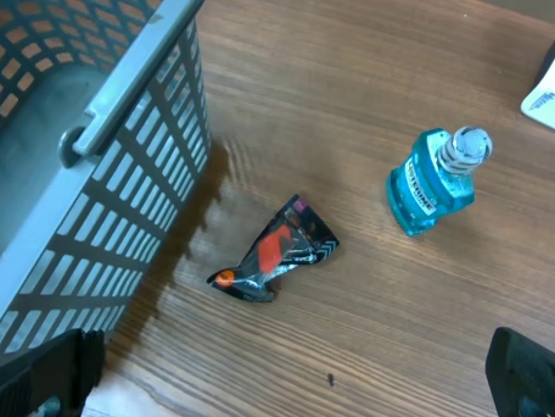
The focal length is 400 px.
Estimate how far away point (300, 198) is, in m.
0.458
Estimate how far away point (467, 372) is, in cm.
42.2
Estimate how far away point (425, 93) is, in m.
0.512
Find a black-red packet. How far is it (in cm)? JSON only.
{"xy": [297, 242], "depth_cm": 43.8}
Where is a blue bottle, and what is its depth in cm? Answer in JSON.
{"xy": [430, 184], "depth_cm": 35.2}
